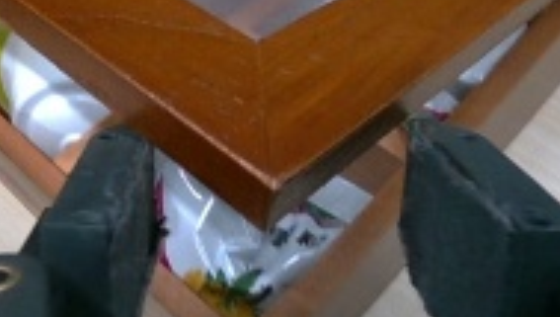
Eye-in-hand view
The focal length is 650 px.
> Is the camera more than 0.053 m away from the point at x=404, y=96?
yes
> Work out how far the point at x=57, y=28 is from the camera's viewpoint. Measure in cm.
9.4 cm
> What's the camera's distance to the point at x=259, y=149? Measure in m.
0.083 m
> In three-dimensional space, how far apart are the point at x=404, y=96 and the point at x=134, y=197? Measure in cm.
4.1 cm
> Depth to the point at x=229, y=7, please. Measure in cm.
12.8 cm
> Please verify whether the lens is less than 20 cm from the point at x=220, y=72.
yes
